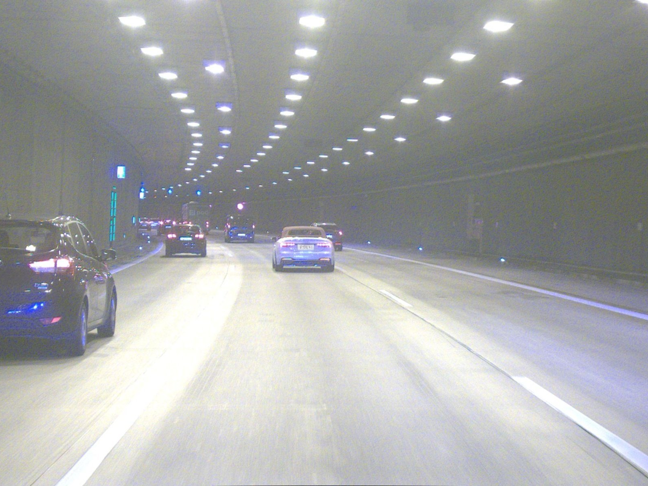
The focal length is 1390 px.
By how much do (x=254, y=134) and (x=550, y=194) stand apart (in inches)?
574

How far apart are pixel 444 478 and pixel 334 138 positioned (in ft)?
169

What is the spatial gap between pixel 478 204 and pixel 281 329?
151ft

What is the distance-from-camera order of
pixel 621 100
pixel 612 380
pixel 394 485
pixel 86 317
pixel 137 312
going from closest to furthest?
pixel 394 485 → pixel 612 380 → pixel 86 317 → pixel 137 312 → pixel 621 100

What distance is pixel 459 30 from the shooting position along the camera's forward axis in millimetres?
25100

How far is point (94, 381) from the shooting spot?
1338 cm

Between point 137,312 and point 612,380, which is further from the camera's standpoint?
point 137,312

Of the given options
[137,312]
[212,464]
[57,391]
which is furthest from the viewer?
[137,312]

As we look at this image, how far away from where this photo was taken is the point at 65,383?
13.2m

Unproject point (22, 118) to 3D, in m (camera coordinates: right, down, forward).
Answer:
(-7.07, -2.89, 32.46)

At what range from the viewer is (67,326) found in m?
13.8

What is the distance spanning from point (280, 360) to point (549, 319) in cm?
759

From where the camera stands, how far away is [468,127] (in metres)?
49.7

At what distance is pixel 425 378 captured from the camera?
44.7 ft

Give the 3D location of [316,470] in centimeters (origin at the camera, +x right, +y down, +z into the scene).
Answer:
(-5, 140, 857)

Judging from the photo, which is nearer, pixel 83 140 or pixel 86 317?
pixel 86 317

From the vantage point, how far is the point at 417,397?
39.7 ft

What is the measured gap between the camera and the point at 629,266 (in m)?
39.1

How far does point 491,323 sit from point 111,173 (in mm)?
34294

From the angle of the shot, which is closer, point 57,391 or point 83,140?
point 57,391

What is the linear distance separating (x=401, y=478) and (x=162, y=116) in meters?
42.1

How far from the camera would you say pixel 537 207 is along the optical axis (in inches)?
2049

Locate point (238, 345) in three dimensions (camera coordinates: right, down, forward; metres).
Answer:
(-1.06, 1.26, 17.18)
